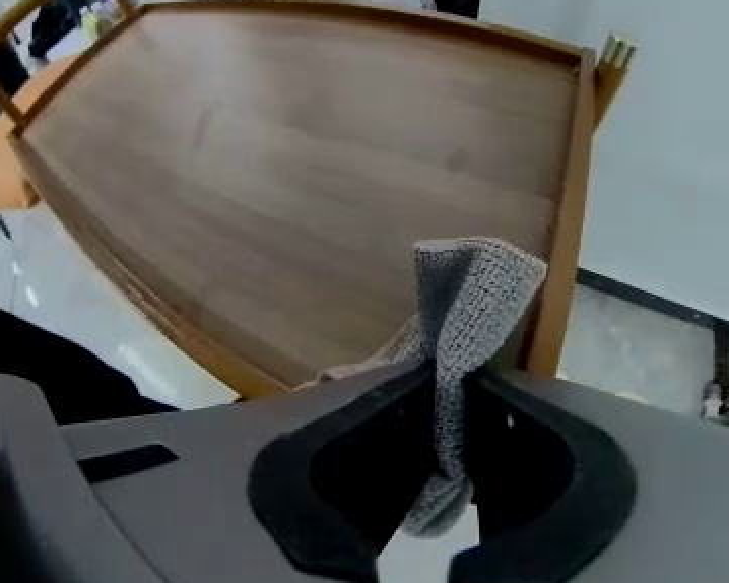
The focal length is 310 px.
The depth of the point at (x=518, y=106) is 15.6 centimetres.
distance from the grey knitted cloth at (x=468, y=307) to the point at (x=539, y=124) is roughly 13.9 centimetres
From where the picture was taken, the grey knitted cloth at (x=468, y=307) is about 9.7 centimetres away.
The range from the camera to the point at (x=539, y=124) is 14.8 centimetres.
Behind the point at (x=474, y=315), at a greater camera distance, sits the point at (x=189, y=139), by 10.7 centimetres.
Of the point at (x=204, y=116) and the point at (x=464, y=395), the camera is closer to the point at (x=464, y=395).
The z-distance from the camera to the point at (x=451, y=17) is 18.4 centimetres.
